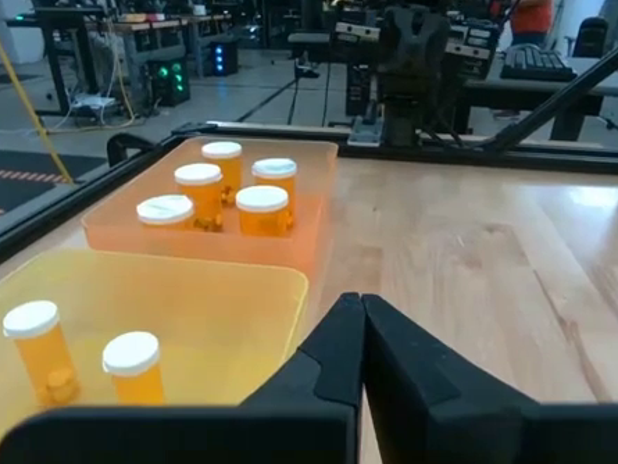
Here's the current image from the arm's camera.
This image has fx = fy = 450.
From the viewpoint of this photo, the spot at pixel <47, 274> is 309 millimetres away.
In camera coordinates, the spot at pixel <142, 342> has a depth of 229 millimetres.
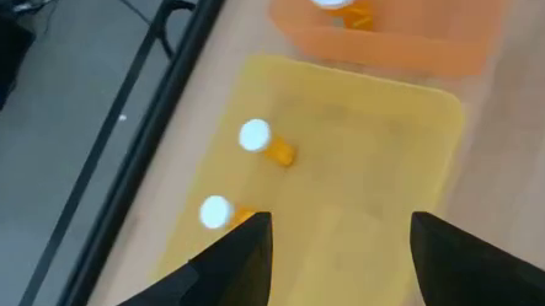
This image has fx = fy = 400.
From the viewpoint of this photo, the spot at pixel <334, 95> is 345 millimetres away.
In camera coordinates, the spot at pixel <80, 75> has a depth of 1936 millimetres.
